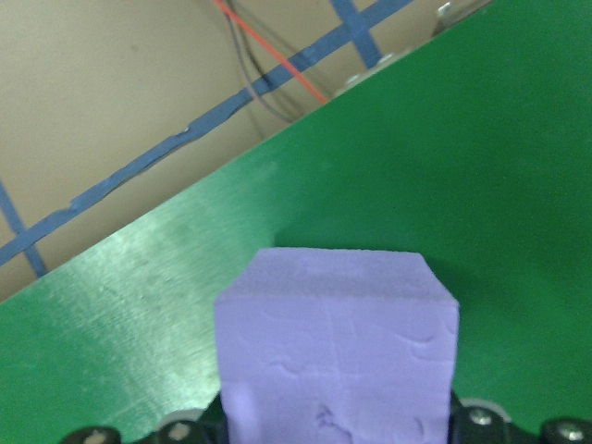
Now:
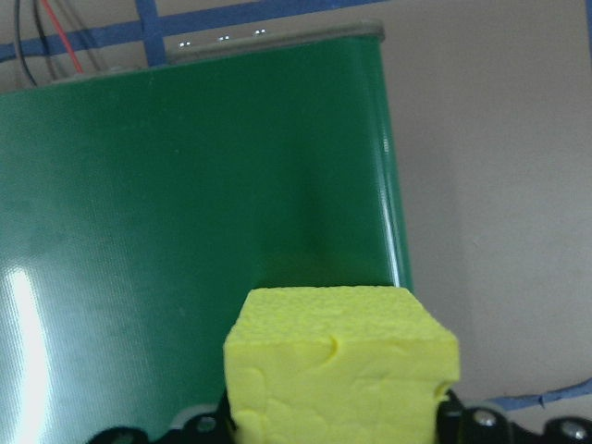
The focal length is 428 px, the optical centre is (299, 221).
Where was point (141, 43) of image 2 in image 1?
[350, 43]
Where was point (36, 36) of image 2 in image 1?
[258, 77]
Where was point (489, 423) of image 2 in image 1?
on the gripper
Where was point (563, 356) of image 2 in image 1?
out of view
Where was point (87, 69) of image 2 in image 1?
[310, 88]
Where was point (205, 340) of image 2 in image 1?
[568, 288]
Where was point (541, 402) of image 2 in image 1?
out of view
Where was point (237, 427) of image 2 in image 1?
on the gripper
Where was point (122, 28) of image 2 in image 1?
[329, 37]
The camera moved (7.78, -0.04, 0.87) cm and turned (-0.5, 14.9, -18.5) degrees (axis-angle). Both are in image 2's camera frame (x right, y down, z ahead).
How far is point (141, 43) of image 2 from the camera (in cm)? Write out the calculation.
In image 1: (350, 43)
Lens distortion: small
With the camera's turn undone = (350, 43) rotated by (0.5, -14.9, 18.5) degrees = (294, 49)
Parallax in x = 294 - 141 = 153 px
Pixels from centre = 294 - 299 = -5 px
Depth = (focal length * move right - pixels from centre * move ahead) / parallax = (428 * 7.78 - (-5) * 0.87) / 153 = (3329.84 - (-4.35)) / 153 = 3334.19 / 153 = 21.8 cm
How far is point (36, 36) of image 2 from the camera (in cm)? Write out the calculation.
In image 1: (258, 77)
Lens distortion: small
With the camera's turn undone = (258, 77) rotated by (0.5, -14.9, 18.5) degrees = (194, 42)
Parallax in x = 194 - 36 = 158 px
Pixels from centre = 194 - 299 = -105 px
Depth = (focal length * move right - pixels from centre * move ahead) / parallax = (428 * 7.78 - (-105) * 0.87) / 158 = (3329.84 - (-91.35)) / 158 = 3421.19 / 158 = 21.7 cm
